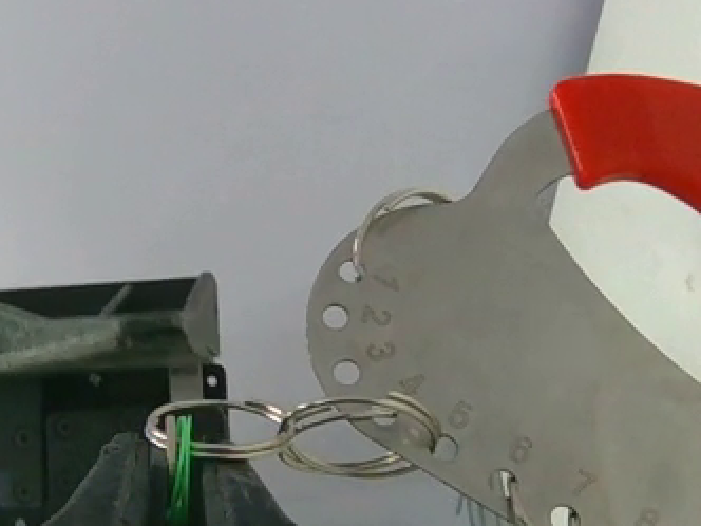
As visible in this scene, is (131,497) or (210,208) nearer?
(131,497)

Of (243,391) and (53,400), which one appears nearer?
(53,400)

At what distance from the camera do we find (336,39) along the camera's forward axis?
1.951 feet

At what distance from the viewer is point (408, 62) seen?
602 mm

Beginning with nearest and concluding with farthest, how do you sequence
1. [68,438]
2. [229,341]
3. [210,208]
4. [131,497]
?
[131,497]
[68,438]
[210,208]
[229,341]

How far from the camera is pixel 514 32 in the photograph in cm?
59.5

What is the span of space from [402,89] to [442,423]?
0.48 m

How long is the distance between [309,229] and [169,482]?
52.8 centimetres

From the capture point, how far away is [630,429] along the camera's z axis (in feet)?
0.48

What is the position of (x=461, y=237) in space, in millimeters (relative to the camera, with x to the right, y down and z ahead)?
(17, -4, 153)

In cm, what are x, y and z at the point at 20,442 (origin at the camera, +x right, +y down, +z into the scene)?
(-9.0, 4.9, 23.8)

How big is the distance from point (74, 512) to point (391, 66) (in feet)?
1.75

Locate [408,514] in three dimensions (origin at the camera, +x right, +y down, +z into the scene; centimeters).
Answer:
(4.7, 20.8, 76.5)

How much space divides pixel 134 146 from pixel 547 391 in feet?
1.69

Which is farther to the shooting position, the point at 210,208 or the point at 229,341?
the point at 229,341

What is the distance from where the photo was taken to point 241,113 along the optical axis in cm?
61.3

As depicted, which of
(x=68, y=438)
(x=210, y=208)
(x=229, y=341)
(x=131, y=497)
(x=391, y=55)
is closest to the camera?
(x=131, y=497)

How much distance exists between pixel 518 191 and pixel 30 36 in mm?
516

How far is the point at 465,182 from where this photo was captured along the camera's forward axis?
25.06 inches

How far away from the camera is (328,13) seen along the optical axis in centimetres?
58.9

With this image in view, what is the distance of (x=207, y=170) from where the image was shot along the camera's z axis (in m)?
0.63

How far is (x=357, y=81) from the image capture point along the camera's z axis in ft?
1.99
